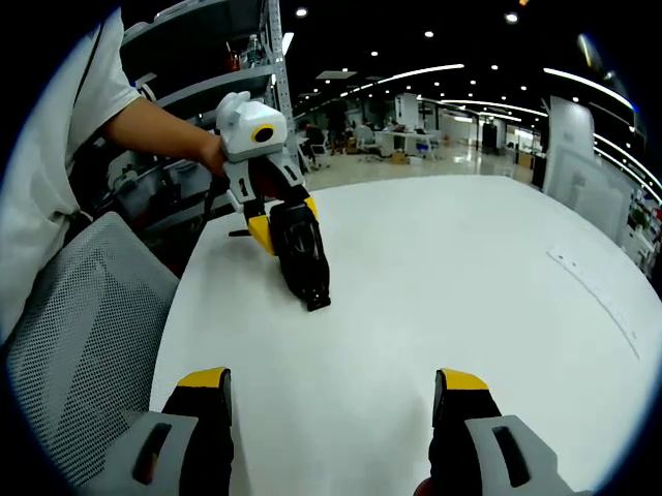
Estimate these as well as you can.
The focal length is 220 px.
I'm checking: point (146,284) further than 0.1 m from the camera? Answer: yes
What is the depth value of point (507,272)? Round it. Answer: The camera is 0.21 m from point (507,272).
Give me the direct distance from point (324,202) to point (507,272). Round it. Answer: Looks like 0.39 m.
Distance of point (324,442) from the lens? Round it. Answer: Looks like 0.11 m.
quick check: point (324,202) or point (396,300) closer to cam? Answer: Pretty sure it's point (396,300).
